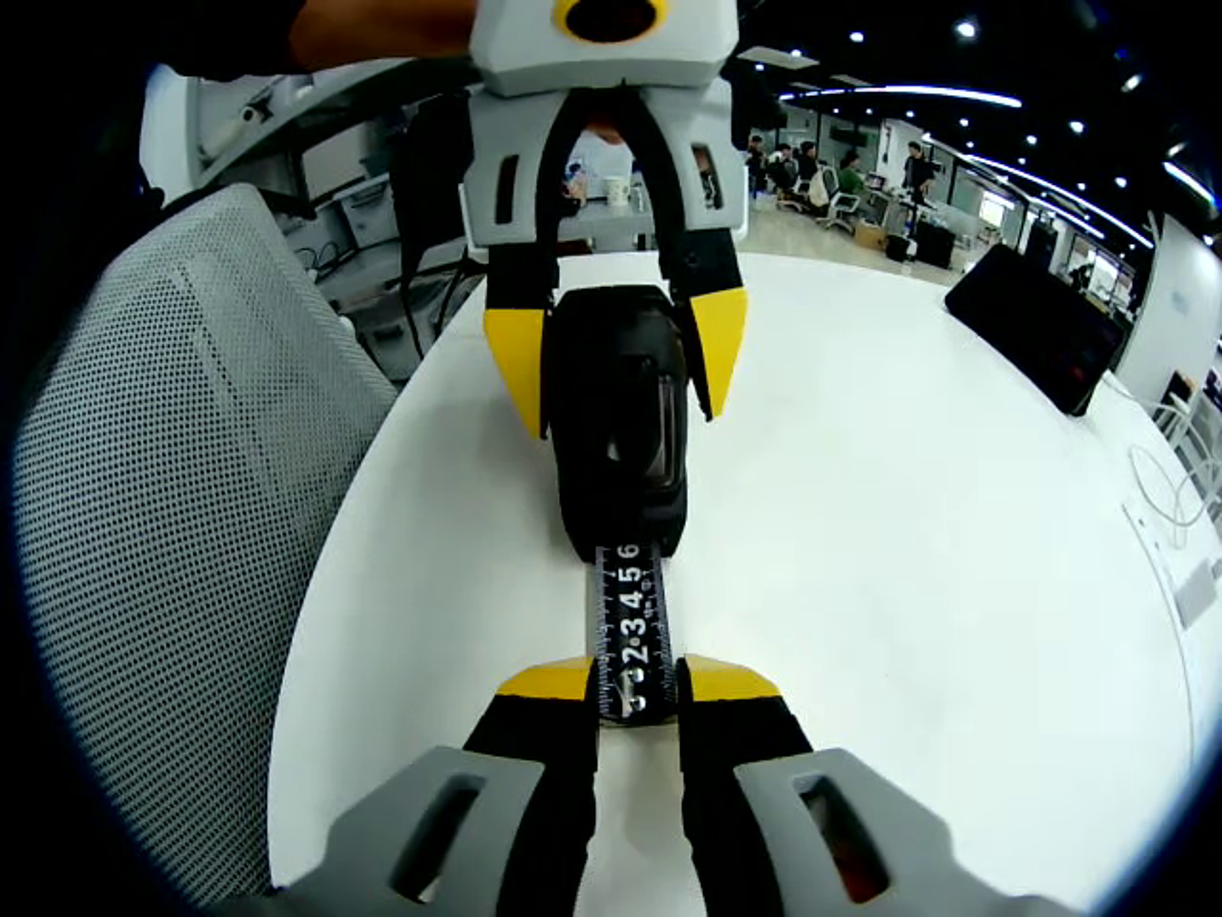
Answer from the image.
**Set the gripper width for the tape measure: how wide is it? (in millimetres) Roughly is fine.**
24 millimeters.

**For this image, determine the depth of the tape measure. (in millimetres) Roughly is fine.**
131 millimeters.

